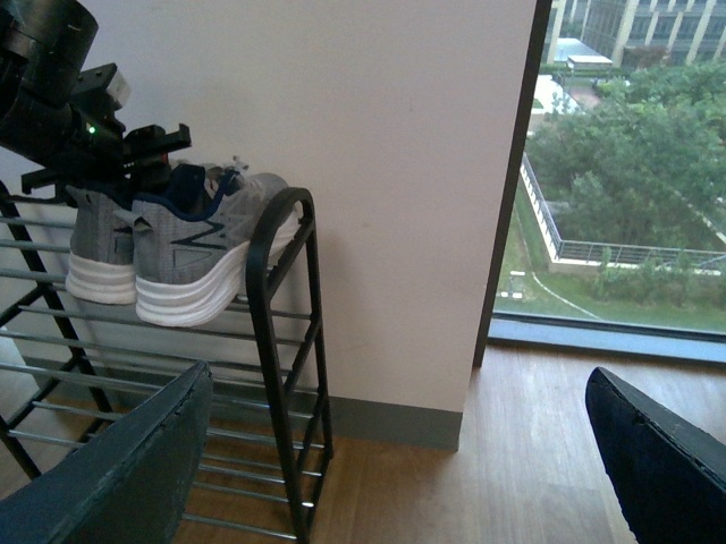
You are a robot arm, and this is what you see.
- the sneaker at [102, 277] L/R of the gripper: Left
- the sneaker at [102, 277] along-axis offset from fingertips: 272mm
